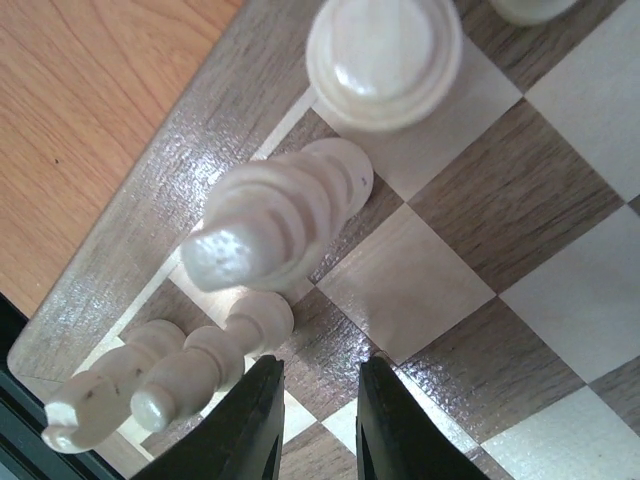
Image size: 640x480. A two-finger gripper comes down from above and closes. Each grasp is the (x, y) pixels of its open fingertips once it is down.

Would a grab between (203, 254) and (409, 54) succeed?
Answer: Yes

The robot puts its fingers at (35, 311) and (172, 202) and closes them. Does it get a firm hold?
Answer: No

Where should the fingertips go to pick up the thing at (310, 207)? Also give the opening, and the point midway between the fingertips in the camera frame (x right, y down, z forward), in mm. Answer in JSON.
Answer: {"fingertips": [[230, 3], [389, 348]], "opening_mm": 63, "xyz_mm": [-1, -8, 66]}

